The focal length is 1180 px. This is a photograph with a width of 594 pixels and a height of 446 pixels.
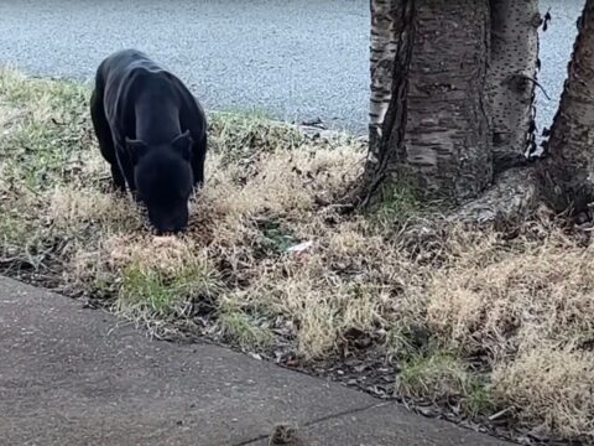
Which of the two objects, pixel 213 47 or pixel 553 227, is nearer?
pixel 553 227

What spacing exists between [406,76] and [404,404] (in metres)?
1.83

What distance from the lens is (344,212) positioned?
558 centimetres

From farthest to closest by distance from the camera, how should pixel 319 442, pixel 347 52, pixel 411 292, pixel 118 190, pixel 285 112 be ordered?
pixel 347 52, pixel 285 112, pixel 118 190, pixel 411 292, pixel 319 442

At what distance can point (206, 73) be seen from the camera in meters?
10.3

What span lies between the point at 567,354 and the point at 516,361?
168 millimetres

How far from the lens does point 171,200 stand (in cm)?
540

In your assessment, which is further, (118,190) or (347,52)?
(347,52)

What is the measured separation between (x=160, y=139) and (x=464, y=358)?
6.75 ft

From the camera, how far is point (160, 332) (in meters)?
4.43

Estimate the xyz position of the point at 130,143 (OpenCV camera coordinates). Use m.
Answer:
(-0.77, -0.37, 5.44)

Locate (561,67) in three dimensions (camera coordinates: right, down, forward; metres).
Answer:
(2.24, -1.32, 10.01)

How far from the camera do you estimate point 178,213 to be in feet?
17.7

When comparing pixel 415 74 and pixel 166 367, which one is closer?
pixel 166 367

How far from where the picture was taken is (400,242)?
16.6 ft

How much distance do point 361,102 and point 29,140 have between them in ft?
9.51

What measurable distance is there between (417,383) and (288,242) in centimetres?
154

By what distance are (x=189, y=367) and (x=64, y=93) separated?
16.1ft

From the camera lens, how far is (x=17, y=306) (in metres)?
4.70

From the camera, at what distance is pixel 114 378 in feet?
13.2

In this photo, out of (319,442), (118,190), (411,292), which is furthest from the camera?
(118,190)

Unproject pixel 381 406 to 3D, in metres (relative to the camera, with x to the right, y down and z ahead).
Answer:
(0.27, 0.59, 3.80)

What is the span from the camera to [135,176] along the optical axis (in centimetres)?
548
